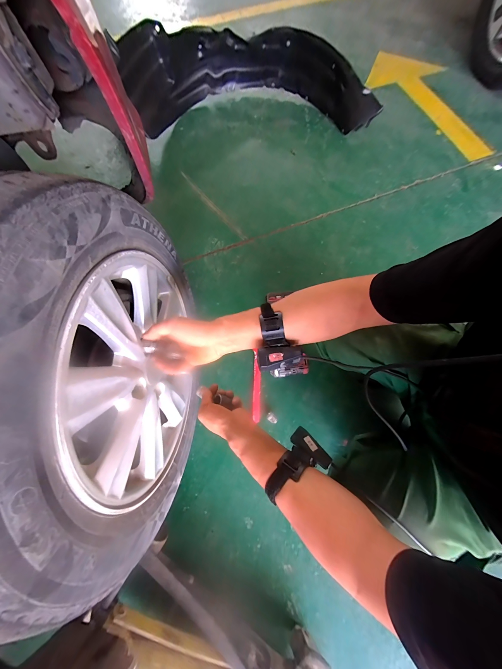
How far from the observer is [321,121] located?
1120 millimetres

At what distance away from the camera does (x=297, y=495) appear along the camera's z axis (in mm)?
303

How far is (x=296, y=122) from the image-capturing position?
111.3 centimetres

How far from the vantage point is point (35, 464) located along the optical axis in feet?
0.606

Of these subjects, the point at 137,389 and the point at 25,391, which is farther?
the point at 137,389

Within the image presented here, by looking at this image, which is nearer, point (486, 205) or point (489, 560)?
point (489, 560)

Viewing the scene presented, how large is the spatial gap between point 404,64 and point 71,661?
240.6 centimetres

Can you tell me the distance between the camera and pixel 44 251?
195mm

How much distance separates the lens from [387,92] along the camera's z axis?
1163 mm

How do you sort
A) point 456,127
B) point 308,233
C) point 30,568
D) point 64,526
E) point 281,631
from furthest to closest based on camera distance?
point 456,127
point 308,233
point 281,631
point 64,526
point 30,568

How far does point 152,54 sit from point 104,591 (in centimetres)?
165.0

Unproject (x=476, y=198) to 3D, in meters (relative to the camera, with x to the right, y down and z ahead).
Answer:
(0.897, -0.543, 0.897)

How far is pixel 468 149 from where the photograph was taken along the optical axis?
962 mm

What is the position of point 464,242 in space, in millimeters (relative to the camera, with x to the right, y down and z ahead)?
(232, -100, 245)

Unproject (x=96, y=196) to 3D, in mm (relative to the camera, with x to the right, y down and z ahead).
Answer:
(-181, -162, 264)

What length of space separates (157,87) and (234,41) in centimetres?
42.5

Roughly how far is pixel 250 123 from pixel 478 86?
1095mm

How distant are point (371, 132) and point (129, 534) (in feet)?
5.132

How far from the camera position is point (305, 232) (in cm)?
86.3

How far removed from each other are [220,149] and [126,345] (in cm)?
116.6

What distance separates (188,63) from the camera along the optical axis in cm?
104.6

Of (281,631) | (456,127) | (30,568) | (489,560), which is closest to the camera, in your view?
(30,568)
